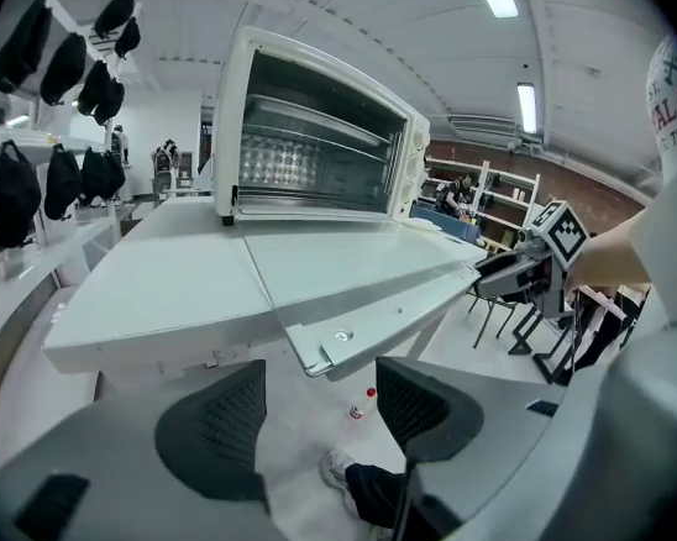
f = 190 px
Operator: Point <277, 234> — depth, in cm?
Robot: around 24 centimeters
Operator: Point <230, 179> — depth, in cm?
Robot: around 20 centimeters
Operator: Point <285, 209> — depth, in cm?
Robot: around 26 centimeters
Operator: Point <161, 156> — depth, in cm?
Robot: around 238 centimeters
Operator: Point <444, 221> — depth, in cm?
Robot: around 225 centimeters
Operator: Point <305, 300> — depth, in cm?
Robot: around 13 centimeters
